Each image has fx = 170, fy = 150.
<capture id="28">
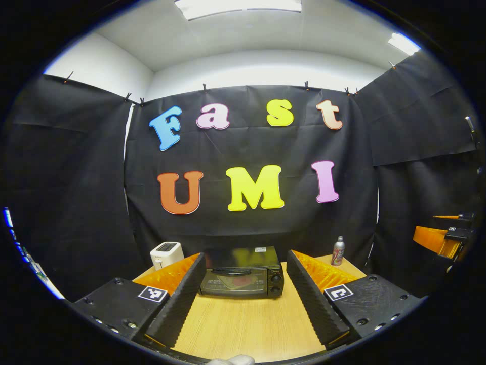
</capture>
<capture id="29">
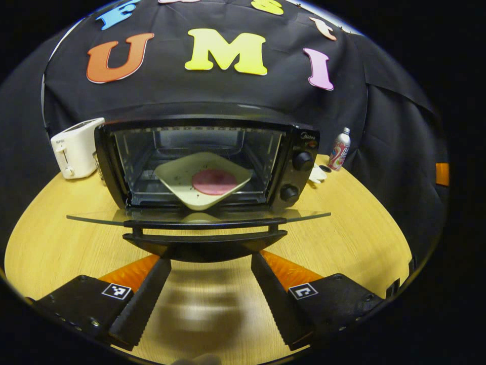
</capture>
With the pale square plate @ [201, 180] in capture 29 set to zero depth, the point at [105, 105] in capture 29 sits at 12.8 cm.
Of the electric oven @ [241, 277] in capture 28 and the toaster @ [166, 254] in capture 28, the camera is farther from the toaster.
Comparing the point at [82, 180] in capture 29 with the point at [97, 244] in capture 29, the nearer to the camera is the point at [97, 244] in capture 29.
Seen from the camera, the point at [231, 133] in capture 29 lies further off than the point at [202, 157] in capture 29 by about 9.2 cm.
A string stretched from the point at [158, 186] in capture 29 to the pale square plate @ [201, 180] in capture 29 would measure 7.8 cm.
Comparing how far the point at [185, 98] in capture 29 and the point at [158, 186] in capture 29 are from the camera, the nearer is the point at [158, 186] in capture 29.
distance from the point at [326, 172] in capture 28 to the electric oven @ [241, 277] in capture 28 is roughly 82.1 cm
